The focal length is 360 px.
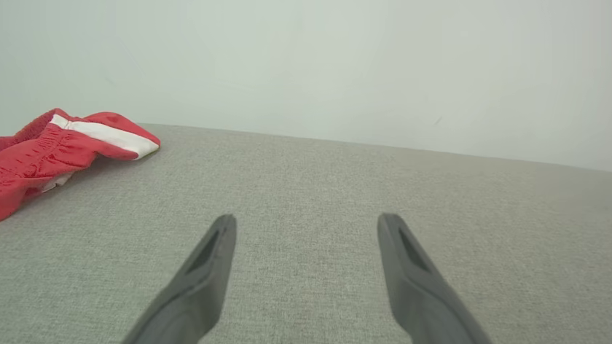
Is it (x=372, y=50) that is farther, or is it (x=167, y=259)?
(x=372, y=50)

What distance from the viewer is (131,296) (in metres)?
0.216

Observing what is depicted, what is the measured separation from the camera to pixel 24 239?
0.834 feet

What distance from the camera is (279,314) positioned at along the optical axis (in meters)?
0.212

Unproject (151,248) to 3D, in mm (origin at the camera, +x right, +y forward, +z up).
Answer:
(-113, 252, -56)

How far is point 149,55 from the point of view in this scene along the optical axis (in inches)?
23.74

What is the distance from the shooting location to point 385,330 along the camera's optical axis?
209 millimetres

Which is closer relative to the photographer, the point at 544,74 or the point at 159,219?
the point at 159,219

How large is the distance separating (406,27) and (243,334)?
0.545m

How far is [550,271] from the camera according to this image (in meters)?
0.270

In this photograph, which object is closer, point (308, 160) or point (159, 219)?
point (159, 219)

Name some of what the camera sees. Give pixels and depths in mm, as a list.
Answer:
- crumpled garment [21, 170]: 279 mm

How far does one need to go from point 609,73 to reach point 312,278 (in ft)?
2.258

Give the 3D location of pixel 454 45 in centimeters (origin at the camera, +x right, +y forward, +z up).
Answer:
(24.2, 60.0, 20.5)

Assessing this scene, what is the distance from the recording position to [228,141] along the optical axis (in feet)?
1.450

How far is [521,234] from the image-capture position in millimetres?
310

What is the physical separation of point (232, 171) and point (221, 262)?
0.278 m

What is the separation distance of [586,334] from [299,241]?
0.684 feet
